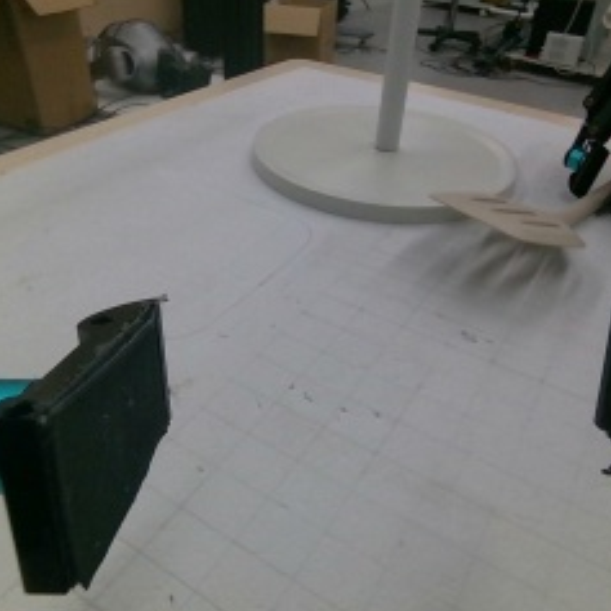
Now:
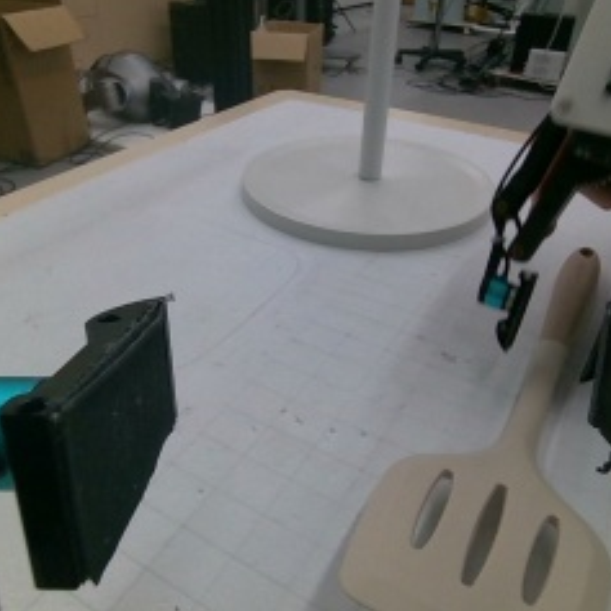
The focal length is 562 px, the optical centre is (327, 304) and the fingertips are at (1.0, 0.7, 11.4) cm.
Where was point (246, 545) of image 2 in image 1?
[248, 529]
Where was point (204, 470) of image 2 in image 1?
[206, 447]
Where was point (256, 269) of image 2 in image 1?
[265, 237]
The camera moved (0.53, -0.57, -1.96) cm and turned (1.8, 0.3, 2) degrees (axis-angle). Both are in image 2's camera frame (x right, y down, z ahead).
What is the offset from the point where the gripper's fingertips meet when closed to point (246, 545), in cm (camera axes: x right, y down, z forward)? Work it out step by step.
In image 1: (248, 529)
Lens distortion: small
With the camera's turn undone = (248, 529) rotated by (-1.8, -0.3, -2) degrees = (252, 553)
Disparity in y = 553 - 545 = 8 px, too small to triangulate
Depth ≈ 20.7 cm
Right of the camera = (x - centre x) * depth / focal length = (246 - 327) * 20.7 / 562 = -3.0 cm
Down from the camera = (y - centre y) * depth / focal length = (545 - 304) * 20.7 / 562 = 8.9 cm
Offset = (right, down, depth) - fingertips = (-3.0, 8.9, 20.7) - (1.0, 0.7, 11.4) = (-4.0, 8.2, 9.3) cm
Is that point where the fingertips would close? no
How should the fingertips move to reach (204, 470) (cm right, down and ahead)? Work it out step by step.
In image 1: (206, 447)
Lens distortion: small
With the camera's turn undone = (206, 447) rotated by (-1.8, -0.3, -2) degrees = (207, 470)
Disparity in x = 207 - 204 = 3 px, too small to triangulate
Depth ≈ 23.4 cm
Right of the camera = (x - centre x) * depth / focal length = (204 - 327) * 23.4 / 562 = -5.1 cm
Down from the camera = (y - centre y) * depth / focal length = (470 - 304) * 23.4 / 562 = 6.9 cm
Offset = (right, down, depth) - fingertips = (-5.1, 6.9, 23.4) - (1.0, 0.7, 11.4) = (-6.1, 6.2, 12.0) cm
Is that point where the fingertips would close? no
